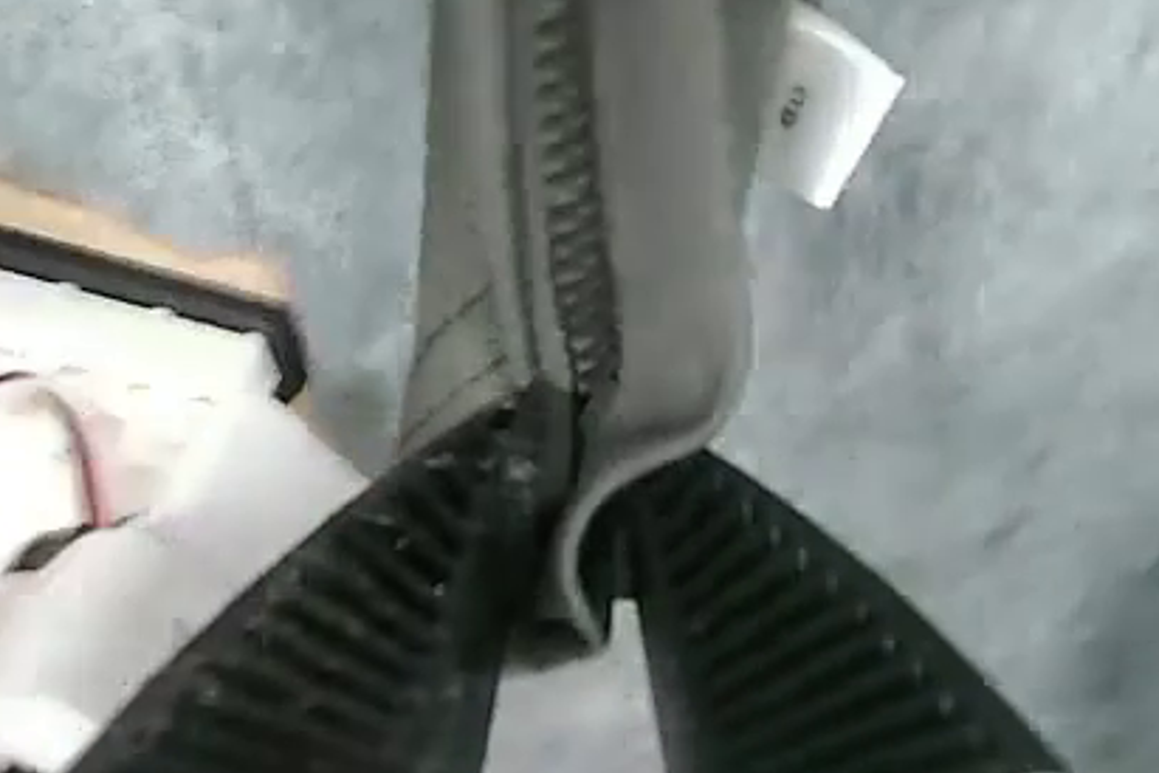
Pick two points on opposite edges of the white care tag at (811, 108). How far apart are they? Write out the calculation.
True span ≈ 2.1 cm
Edge pixels: (779, 163), (854, 37)
Span in pixels = √((854 − 779)² + (163 − 37)²) = 147 px
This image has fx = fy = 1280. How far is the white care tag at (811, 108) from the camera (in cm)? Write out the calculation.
Distance = focal length × true span ÷ span in pixels = 1280 × 2.1 ÷ 147 = 18.3 cm
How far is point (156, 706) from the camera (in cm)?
8.9
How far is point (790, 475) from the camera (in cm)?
23.7
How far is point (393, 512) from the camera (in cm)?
11.3
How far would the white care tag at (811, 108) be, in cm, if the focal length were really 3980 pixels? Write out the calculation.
Distance = focal length × true span ÷ span in pixels = 3980 × 2.1 ÷ 147 = 56.9 cm
